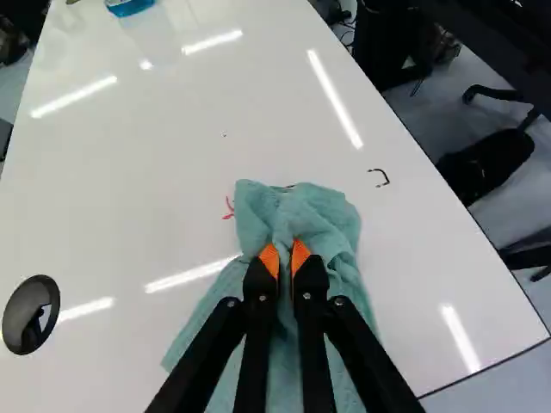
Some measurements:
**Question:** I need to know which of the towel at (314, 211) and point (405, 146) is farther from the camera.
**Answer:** Probably point (405, 146).

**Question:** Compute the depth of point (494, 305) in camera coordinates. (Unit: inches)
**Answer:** It's roughly 7.0 in from the lens.

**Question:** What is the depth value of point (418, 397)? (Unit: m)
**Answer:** Point (418, 397) sits about 0.162 m away.

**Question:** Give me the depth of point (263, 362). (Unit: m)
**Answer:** Estimated at 0.091 m.

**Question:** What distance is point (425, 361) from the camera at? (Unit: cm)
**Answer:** Somewhere near 17.1 cm.

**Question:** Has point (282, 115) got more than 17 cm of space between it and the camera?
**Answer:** yes

